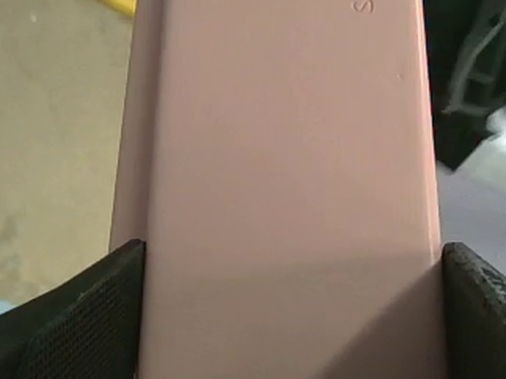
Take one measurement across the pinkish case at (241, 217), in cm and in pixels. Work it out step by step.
Physical span ≈ 8.0 cm
Opposite edges: (113, 217), (437, 217)
Span in pixels = 437 − 113 = 324 px
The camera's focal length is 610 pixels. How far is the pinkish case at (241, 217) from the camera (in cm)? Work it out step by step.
Distance from the camera = focal length × physical span ÷ span in pixels = 610 × 8.0 ÷ 324 = 15.1 cm
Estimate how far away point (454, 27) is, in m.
0.418
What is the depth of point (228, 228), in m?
0.140
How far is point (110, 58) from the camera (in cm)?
61.2
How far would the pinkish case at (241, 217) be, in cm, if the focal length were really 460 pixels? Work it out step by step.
Distance from the camera = focal length × physical span ÷ span in pixels = 460 × 8.0 ÷ 324 = 11.4 cm
